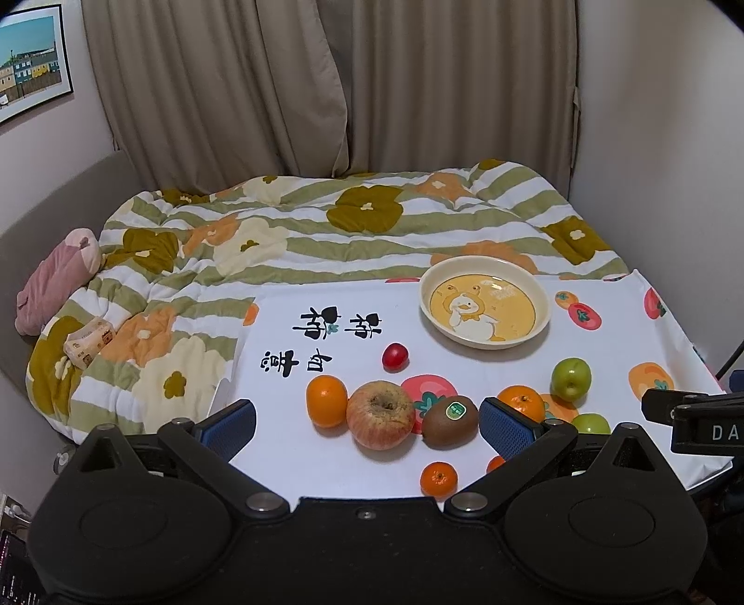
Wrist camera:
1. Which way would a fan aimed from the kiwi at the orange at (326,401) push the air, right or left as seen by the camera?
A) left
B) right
A
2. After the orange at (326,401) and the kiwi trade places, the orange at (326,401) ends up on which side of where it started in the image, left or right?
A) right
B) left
A
